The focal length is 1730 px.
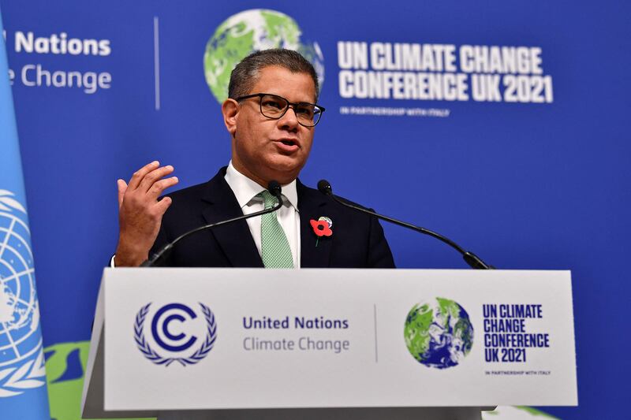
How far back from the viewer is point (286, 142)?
5.05 meters

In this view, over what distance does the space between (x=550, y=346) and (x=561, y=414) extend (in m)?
3.34

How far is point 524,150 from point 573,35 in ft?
1.96

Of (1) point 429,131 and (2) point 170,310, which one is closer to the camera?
(2) point 170,310

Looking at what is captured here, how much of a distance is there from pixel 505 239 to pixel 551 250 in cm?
20

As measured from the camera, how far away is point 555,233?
7.00 meters

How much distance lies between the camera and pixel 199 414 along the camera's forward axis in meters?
3.25

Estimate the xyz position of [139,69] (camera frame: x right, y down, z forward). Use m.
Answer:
(-0.65, -0.52, 6.44)

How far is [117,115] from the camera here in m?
6.37

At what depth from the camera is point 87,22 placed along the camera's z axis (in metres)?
6.43

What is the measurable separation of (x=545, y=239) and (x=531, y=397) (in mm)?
3647

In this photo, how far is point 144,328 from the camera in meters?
3.09

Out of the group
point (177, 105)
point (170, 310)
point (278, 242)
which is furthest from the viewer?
point (177, 105)

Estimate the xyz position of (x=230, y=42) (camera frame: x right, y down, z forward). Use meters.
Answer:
(-0.33, -0.65, 6.67)

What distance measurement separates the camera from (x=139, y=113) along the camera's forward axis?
640 centimetres

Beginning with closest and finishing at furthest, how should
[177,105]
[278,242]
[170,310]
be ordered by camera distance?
[170,310]
[278,242]
[177,105]

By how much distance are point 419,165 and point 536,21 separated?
88 centimetres

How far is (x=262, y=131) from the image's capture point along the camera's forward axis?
506 cm

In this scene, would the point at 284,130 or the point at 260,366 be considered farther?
the point at 284,130

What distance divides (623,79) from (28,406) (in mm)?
3210

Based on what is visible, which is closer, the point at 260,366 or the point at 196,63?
the point at 260,366

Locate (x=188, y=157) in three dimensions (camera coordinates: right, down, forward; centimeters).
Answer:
(-47, -19, 650)

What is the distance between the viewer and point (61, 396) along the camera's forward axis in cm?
596
